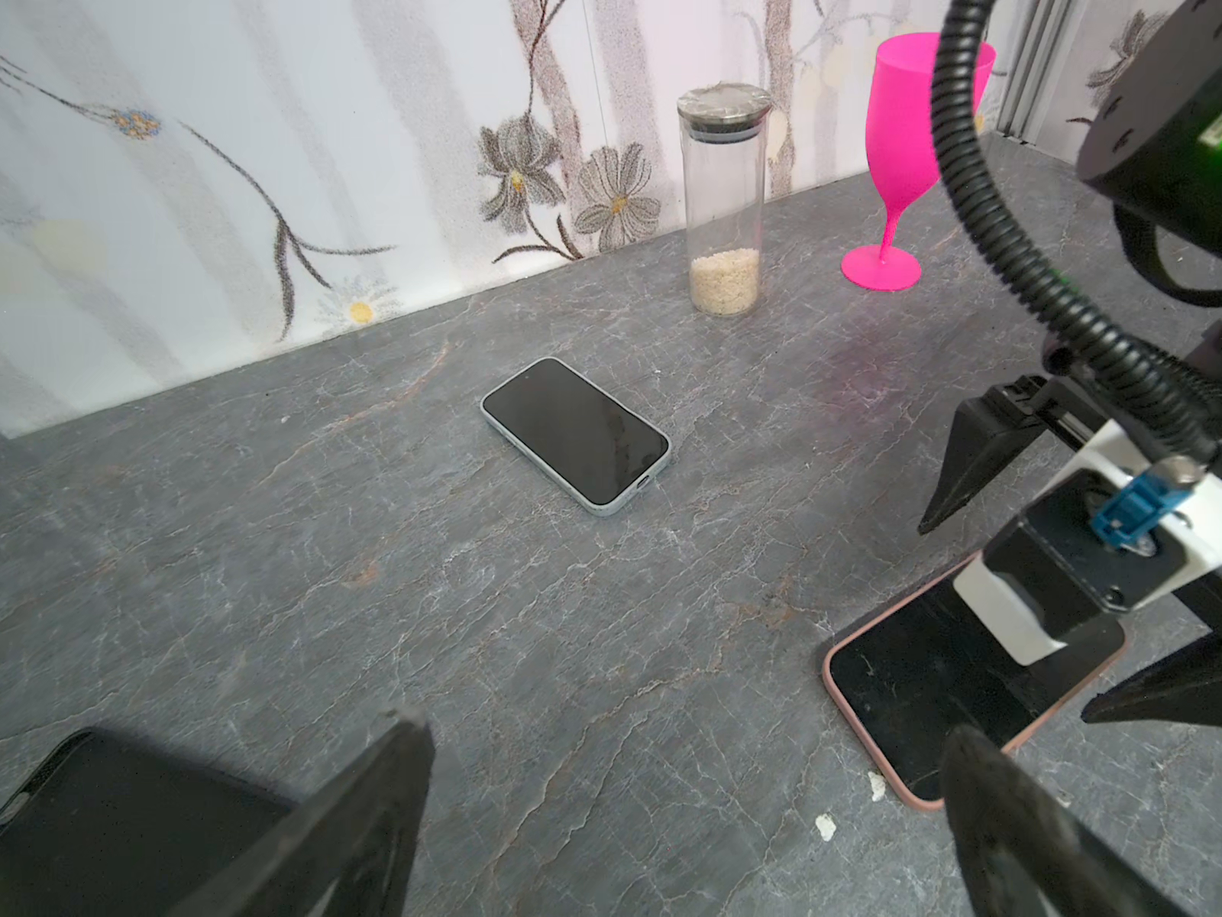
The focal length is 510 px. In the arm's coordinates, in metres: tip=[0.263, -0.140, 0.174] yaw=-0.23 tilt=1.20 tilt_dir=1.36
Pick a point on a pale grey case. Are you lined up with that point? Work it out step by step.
Pale grey case: at (595, 507)
Spot straight below the gripper: (703, 863)
Error right in the picture ≈ -0.063 m
Error up in the picture ≈ 0.172 m
Picture right, in the arm's axes = (cos(yaw), sin(yaw)) = (cos(-0.23), sin(-0.23)) = (0.974, -0.228)
Picture up, in the arm's axes = (-sin(yaw), cos(yaw)) = (0.228, 0.974)
Move = error right × picture right + error up × picture up = -0.063 × (0.974, -0.228) + 0.172 × (0.228, 0.974) = (-0.022, 0.182) m
Target = tip + move = (0.263, -0.140) + (-0.022, 0.182) = (0.241, 0.042) m
Length of the move = √((-0.022)² + 0.182²) = 0.183 m
Lined up (within 0.02 m)? 0.183 ≥ 0.02, so no
